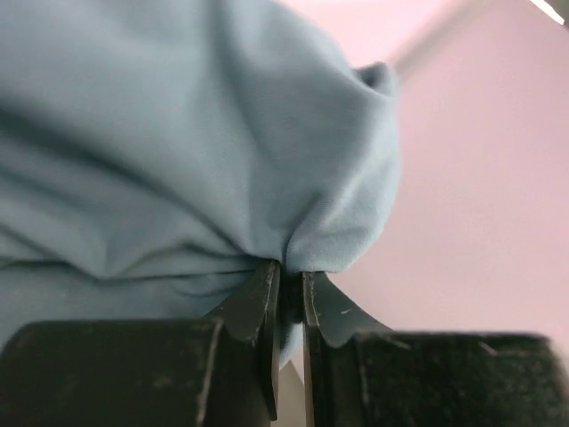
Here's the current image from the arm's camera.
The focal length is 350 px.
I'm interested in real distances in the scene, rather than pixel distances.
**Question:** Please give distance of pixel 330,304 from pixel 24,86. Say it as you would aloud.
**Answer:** Thirteen centimetres

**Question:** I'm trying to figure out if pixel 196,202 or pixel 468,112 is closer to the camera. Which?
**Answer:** Pixel 196,202

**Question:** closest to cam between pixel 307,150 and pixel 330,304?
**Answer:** Pixel 330,304

